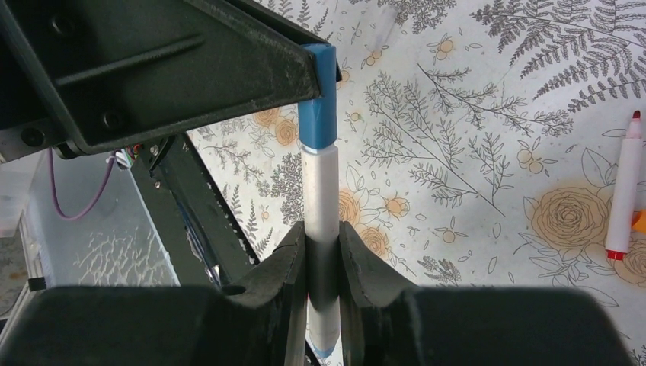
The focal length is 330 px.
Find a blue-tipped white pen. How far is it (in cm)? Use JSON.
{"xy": [317, 110], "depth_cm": 9.9}
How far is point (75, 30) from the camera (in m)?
0.10
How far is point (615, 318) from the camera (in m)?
0.19
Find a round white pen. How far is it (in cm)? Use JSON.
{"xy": [618, 239], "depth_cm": 18.8}
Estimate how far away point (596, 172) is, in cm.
20.3
